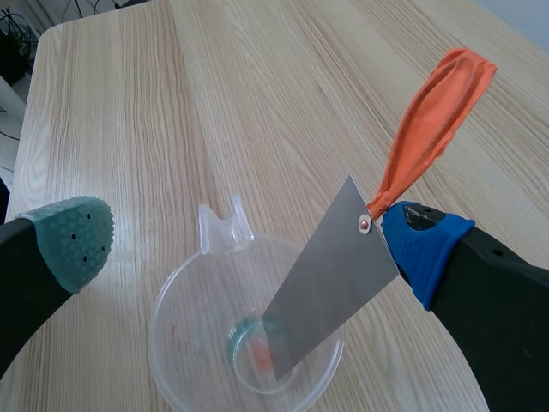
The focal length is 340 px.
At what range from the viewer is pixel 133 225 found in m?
0.304

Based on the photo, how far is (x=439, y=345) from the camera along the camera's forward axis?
225mm

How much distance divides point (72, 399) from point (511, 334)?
10.69 inches

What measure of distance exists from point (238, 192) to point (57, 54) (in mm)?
391

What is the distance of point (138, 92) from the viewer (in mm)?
413

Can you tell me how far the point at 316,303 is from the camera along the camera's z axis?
165mm

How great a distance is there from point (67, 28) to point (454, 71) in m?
0.629

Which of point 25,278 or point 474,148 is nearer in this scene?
point 25,278

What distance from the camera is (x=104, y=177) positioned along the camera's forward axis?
13.37 inches

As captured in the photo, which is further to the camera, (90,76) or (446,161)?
(90,76)

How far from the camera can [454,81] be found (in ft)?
0.286

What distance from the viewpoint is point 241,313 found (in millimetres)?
250

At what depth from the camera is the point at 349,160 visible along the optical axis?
321mm

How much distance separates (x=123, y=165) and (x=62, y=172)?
0.068 m

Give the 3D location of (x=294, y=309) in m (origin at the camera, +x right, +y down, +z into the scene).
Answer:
(0.008, 0.059, 0.188)

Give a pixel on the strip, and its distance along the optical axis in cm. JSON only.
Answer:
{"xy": [434, 118], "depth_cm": 9.4}

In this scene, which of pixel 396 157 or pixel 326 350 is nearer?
pixel 396 157

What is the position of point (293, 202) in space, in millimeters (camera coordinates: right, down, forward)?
(12, -2, 302)
